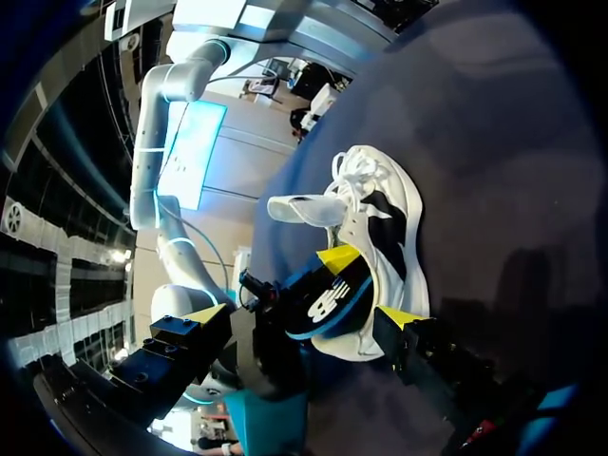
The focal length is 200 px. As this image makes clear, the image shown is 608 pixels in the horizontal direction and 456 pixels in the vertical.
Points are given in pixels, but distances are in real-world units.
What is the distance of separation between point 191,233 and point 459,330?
90.54 inches

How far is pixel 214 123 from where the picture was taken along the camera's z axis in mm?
1554

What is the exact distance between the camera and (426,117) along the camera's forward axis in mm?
213

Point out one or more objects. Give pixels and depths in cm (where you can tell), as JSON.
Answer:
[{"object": "insole", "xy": [328, 300]}, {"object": "shoe", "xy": [381, 218], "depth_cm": 18.2}]

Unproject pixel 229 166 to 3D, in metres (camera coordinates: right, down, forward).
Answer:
(-0.899, -0.817, 2.283)

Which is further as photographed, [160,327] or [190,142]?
[190,142]

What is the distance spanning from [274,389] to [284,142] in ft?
9.64

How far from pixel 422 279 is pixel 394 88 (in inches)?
13.06

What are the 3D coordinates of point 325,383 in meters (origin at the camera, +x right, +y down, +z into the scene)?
(0.044, 0.282, 0.297)

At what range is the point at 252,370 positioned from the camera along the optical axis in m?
0.14

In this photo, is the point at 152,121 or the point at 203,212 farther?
the point at 203,212

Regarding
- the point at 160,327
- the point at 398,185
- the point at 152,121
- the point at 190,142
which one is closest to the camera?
the point at 160,327

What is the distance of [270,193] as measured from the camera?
900 mm

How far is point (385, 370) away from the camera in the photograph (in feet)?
0.67

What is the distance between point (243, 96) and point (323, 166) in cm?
306.9

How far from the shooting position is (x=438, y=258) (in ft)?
0.60

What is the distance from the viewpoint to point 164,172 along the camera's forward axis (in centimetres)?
150.4

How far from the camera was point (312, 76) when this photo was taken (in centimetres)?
198.0
